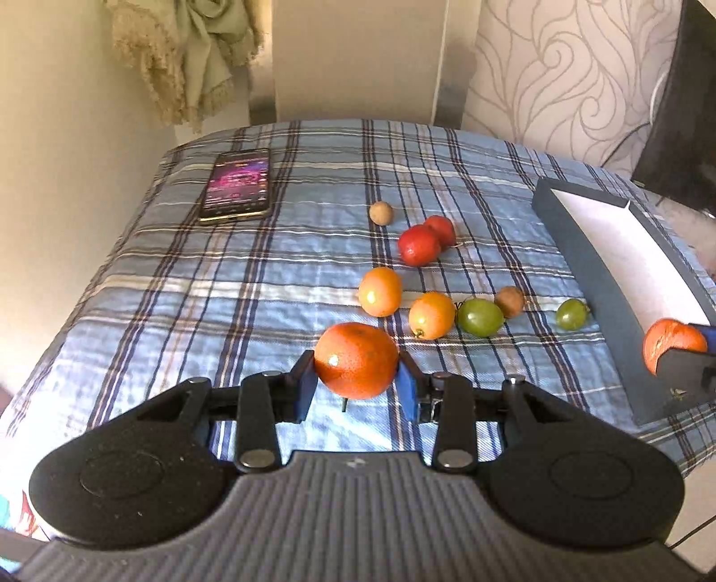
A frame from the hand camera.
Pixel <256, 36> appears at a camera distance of 427 mm.
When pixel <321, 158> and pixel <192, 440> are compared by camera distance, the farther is pixel <321, 158>.
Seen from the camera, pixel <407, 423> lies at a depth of 176 mm.
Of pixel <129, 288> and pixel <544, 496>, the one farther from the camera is pixel <129, 288>.
